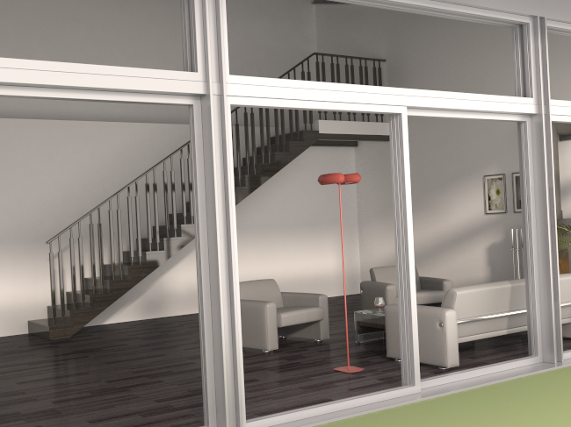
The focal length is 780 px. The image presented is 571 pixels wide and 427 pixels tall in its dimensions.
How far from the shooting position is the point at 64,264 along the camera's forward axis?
1126cm

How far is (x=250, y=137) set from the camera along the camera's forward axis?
42.8ft

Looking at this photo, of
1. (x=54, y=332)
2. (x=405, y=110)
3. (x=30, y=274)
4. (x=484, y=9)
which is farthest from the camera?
(x=30, y=274)

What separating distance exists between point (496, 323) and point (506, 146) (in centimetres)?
464

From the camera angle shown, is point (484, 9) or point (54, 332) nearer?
point (484, 9)

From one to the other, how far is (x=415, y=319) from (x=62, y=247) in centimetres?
679

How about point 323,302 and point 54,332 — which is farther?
point 54,332

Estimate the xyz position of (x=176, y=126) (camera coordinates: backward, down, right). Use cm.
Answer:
(-1230, -137, -171)

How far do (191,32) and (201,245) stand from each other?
54.0 inches

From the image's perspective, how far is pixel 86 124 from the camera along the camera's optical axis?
37.8 ft

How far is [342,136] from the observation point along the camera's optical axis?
12.8 meters

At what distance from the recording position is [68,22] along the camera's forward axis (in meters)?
12.5

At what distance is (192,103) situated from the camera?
16.5ft

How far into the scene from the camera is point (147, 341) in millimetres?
9555

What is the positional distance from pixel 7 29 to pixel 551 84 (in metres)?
8.02

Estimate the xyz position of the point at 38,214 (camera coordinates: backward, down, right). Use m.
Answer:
(-11.08, 0.01, -3.48)

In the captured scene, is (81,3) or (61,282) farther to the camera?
(81,3)

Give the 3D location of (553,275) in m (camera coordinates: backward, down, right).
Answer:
(-6.82, 0.55, 2.38)

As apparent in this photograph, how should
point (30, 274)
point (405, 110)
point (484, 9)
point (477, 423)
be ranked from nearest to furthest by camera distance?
point (477, 423) < point (405, 110) < point (484, 9) < point (30, 274)

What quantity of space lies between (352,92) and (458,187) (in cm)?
681

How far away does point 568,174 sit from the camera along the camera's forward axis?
10.4 m

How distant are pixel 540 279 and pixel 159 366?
3.77 m

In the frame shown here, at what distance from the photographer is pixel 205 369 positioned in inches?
198
